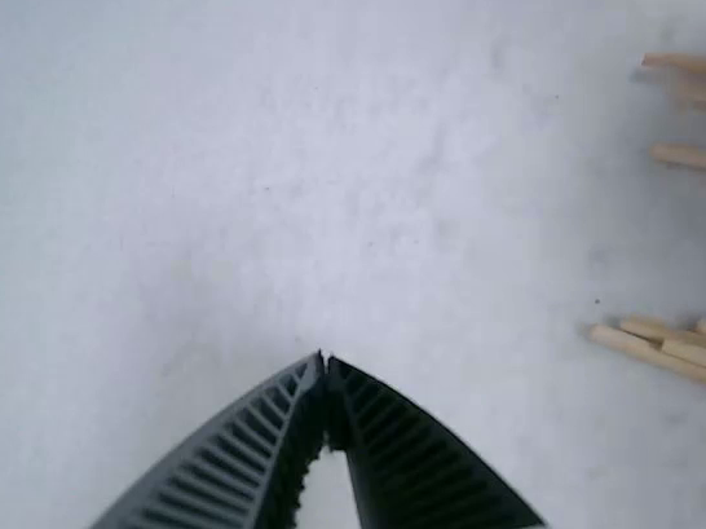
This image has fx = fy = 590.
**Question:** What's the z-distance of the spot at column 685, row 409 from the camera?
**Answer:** Maybe 0.151 m.

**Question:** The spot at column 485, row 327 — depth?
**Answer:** About 0.169 m from the camera.

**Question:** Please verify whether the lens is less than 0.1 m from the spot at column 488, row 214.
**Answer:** no

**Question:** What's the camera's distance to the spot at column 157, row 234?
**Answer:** 0.205 m.

